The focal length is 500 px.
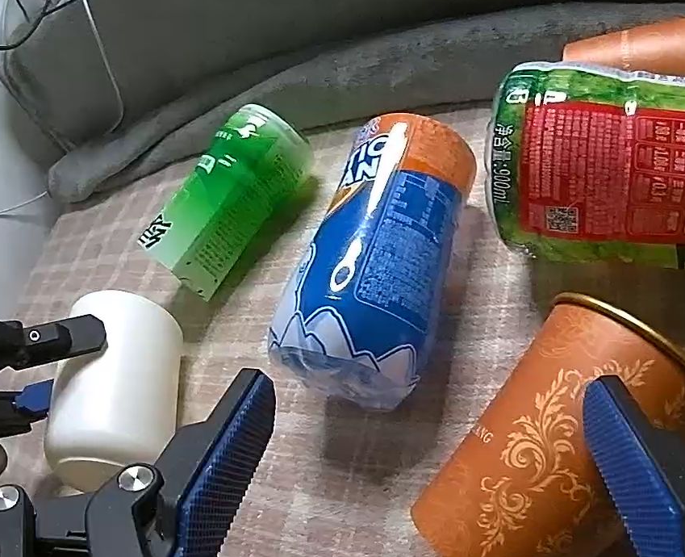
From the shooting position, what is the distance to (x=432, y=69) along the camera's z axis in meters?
0.293

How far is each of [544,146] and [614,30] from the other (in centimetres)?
13.7

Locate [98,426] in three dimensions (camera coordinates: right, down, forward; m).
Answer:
(-0.117, 0.069, 0.207)

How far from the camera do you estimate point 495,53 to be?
0.268m

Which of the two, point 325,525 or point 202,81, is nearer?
point 325,525

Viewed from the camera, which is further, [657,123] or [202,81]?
[202,81]

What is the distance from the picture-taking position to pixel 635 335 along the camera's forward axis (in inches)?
4.47

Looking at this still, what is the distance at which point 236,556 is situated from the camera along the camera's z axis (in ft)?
0.670

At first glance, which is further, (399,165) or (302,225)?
(302,225)

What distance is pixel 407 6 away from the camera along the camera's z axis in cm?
30.0

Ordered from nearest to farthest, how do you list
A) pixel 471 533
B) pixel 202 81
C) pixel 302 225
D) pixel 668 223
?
pixel 471 533
pixel 668 223
pixel 302 225
pixel 202 81

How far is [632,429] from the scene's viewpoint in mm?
84

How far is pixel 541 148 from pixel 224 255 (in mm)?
199

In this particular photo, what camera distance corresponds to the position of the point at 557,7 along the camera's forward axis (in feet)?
0.796

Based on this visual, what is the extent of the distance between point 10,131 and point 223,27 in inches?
14.86

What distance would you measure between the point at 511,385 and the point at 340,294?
6.9 cm

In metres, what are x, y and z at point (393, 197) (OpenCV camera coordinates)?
(0.021, -0.033, 0.202)

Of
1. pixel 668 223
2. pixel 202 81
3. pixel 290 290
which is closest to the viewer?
pixel 668 223

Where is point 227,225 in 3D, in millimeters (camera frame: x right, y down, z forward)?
(-69, -30, 290)

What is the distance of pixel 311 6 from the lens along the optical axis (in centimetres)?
32.2

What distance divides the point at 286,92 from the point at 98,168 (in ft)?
0.834

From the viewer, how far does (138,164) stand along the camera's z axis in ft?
1.505

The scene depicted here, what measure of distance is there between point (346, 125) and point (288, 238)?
104 mm
